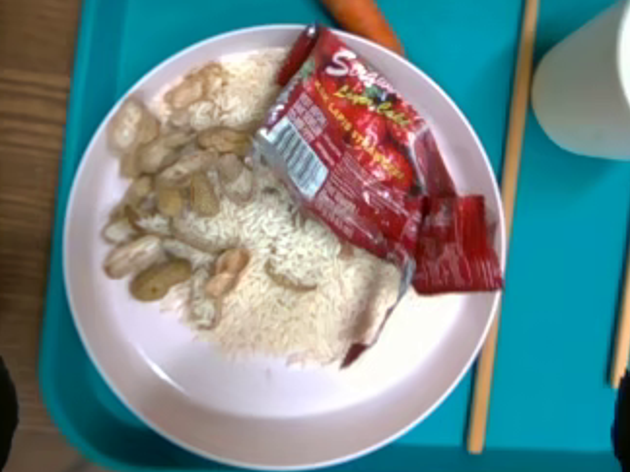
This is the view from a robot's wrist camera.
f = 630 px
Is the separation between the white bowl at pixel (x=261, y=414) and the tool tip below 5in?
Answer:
No.
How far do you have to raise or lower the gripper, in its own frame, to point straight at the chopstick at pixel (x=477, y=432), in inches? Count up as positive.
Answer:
-6.5
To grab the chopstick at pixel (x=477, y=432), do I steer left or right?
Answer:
right
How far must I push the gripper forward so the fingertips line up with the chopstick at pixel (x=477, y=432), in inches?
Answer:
5.3
